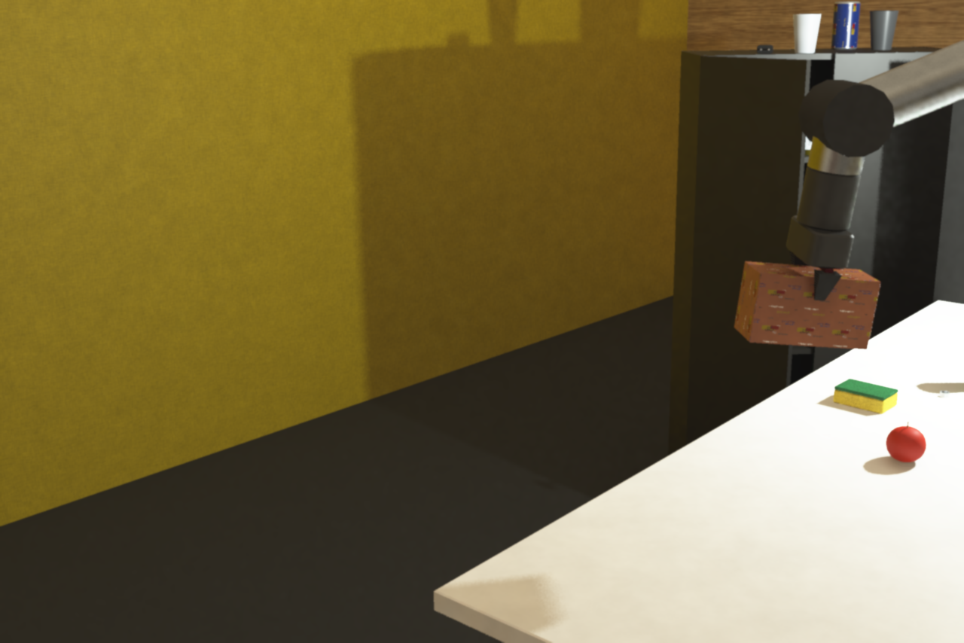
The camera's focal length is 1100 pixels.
### Figure out the depth difference between the spot at pixel (856, 351) and the closer sponge @ (865, 395)
0.33m.

### closer to camera: the spot at pixel (853, 97) or the spot at pixel (894, 434)?
The spot at pixel (853, 97).

### Can you measure the sponge @ (865, 395) to the box @ (795, 310)?
0.52m.

### Tell me how far into the scene the box @ (795, 310) sits, measured from the camera.
1.53m.

